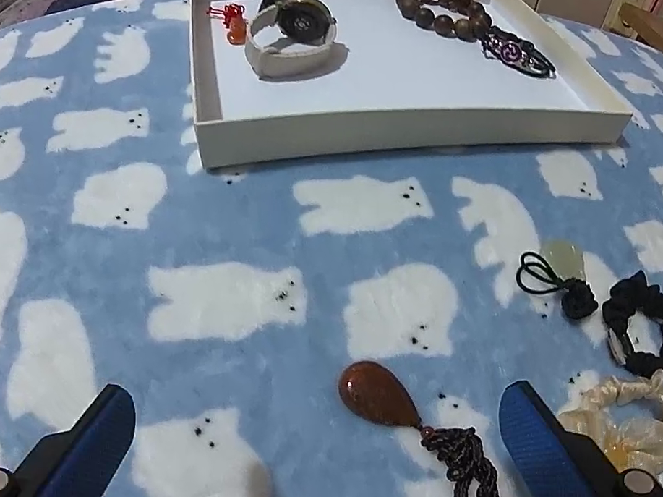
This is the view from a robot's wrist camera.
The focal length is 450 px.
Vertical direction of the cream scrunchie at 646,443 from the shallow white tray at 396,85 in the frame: down
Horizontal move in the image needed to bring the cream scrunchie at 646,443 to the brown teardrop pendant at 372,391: left.
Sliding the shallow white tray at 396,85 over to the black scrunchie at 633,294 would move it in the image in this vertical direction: down.
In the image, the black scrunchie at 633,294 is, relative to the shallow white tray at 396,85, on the right.
